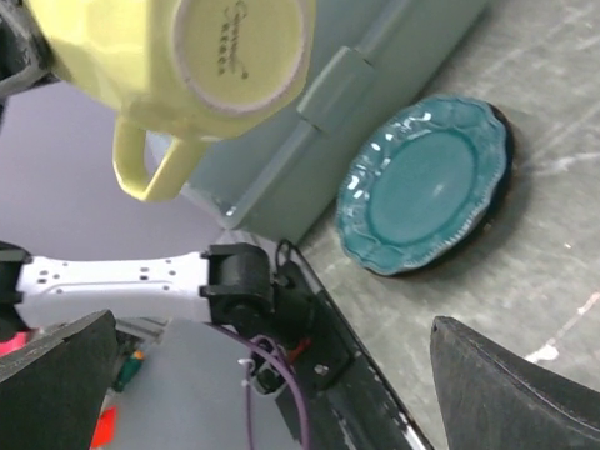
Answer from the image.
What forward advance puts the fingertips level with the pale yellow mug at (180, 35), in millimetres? 64 millimetres
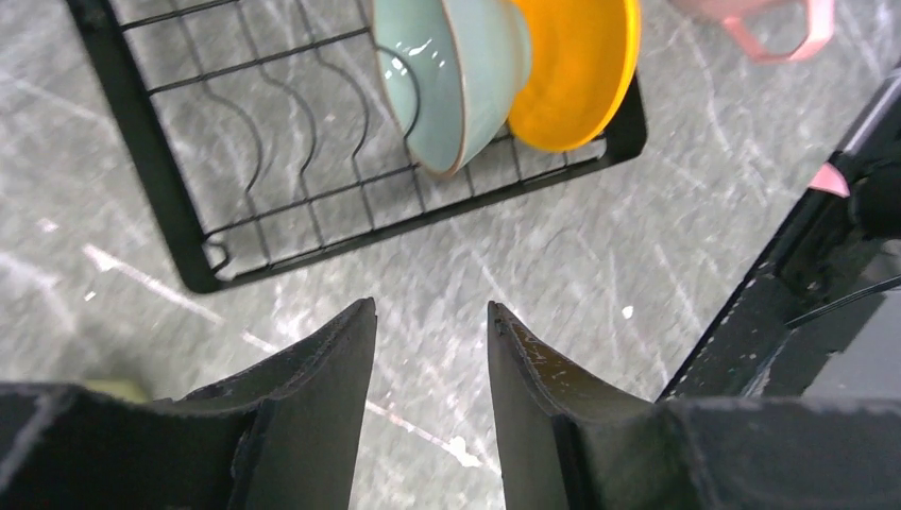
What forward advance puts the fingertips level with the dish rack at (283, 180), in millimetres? 158 millimetres
